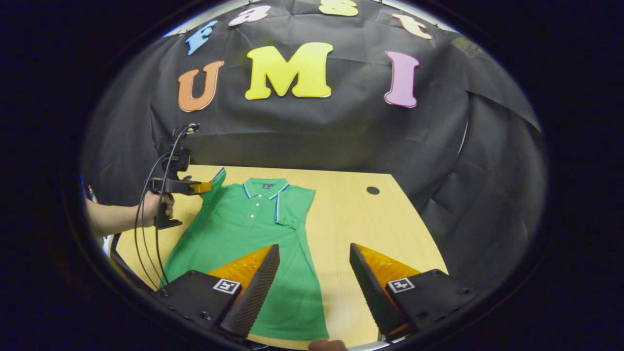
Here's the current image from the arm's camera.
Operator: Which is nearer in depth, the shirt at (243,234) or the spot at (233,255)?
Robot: the spot at (233,255)
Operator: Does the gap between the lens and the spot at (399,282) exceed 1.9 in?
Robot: yes
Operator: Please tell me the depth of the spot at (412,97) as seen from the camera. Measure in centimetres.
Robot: around 46.0 cm
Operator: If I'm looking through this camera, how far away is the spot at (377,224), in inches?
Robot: around 16.6 in
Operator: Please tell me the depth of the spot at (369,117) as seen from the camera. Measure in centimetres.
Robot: around 54.7 cm
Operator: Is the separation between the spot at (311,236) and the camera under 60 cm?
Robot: yes
